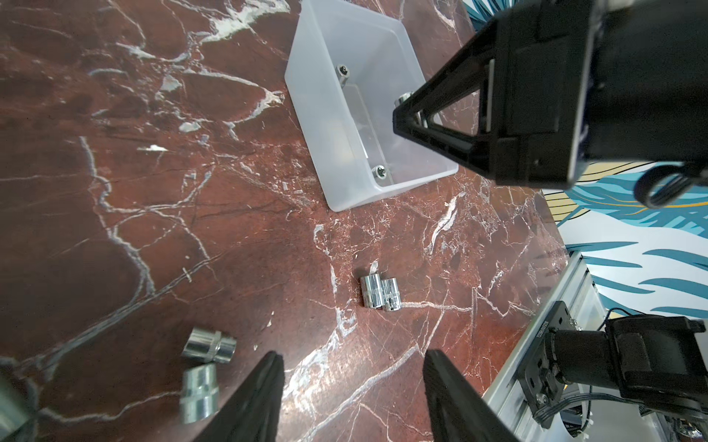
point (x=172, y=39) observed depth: 7 in
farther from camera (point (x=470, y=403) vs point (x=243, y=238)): point (x=243, y=238)
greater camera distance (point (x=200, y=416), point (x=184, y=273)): point (x=184, y=273)
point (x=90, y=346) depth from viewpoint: 5 in
